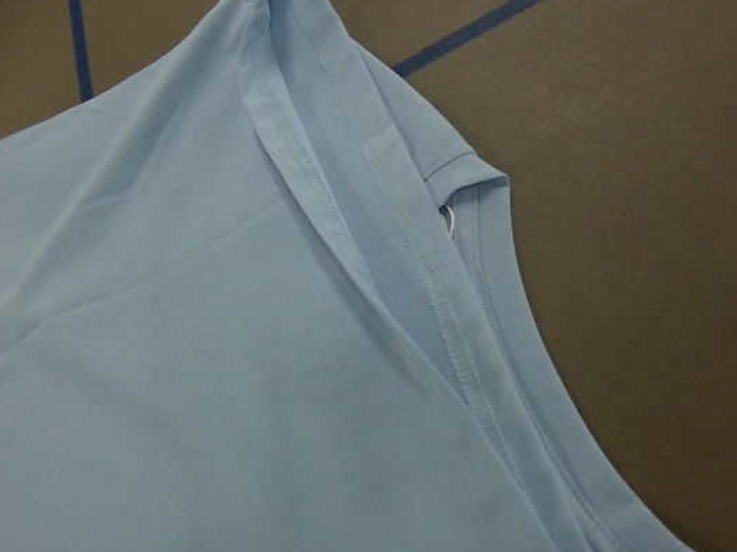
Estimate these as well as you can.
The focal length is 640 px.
### So how far away from us is pixel (380, 272) in this picture? In m, please. Format: JSON
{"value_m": 0.285}

### What's the camera depth reading for pixel (154, 82)? In m, please. Format: JSON
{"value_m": 0.382}

### Does pixel (407, 512) lie farther from the camera than pixel (11, 515)? Format: JSON
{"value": false}

### how far is it pixel (407, 512) to pixel (11, 515)
In m, please. Format: JSON
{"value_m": 0.206}

